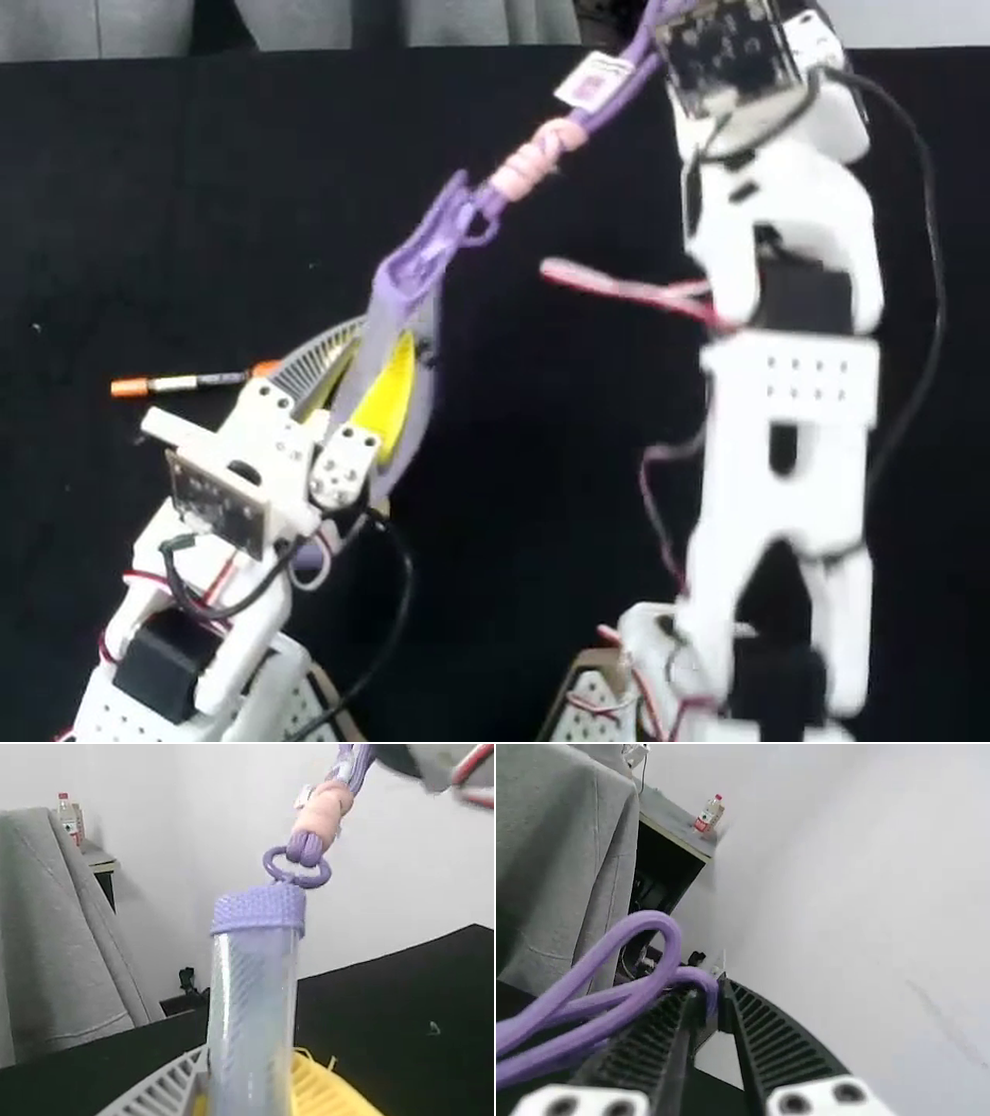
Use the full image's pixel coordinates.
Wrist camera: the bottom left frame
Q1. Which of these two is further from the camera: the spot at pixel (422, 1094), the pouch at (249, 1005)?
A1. The spot at pixel (422, 1094) is the farther one.

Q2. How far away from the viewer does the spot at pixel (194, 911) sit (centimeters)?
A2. Around 205.4 cm.

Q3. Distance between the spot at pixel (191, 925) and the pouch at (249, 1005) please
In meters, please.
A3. Estimated: 1.971 m.

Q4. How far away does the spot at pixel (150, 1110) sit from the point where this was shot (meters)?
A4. Looks like 0.116 m.

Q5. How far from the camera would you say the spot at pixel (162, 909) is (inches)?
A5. It's about 80.0 in away.

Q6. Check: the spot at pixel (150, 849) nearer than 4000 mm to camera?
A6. Yes

